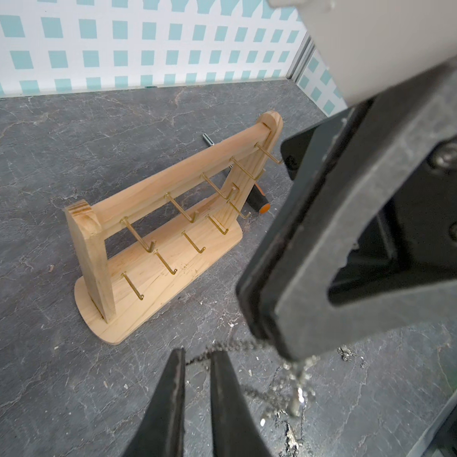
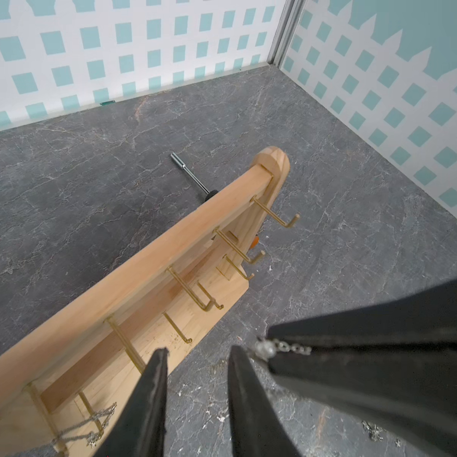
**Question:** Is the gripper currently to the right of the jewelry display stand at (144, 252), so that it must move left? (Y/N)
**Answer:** Y.

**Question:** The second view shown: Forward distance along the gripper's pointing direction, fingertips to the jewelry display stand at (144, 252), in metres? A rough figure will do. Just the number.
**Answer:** 0.06

